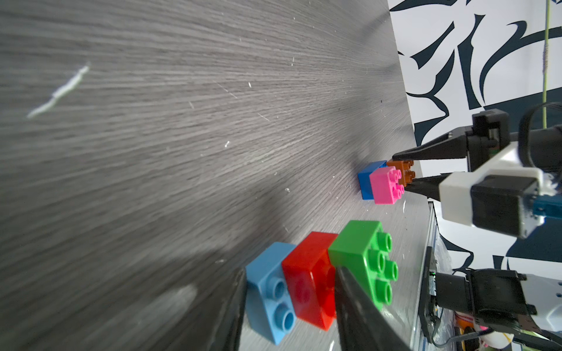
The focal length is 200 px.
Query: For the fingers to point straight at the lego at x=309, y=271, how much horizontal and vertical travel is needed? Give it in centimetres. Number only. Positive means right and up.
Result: +1.1, +1.5
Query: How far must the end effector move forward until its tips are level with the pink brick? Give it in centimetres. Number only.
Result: 10.6
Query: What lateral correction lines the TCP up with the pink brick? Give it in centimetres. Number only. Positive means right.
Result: +10.4
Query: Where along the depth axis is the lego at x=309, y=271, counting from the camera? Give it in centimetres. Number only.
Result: 8.3
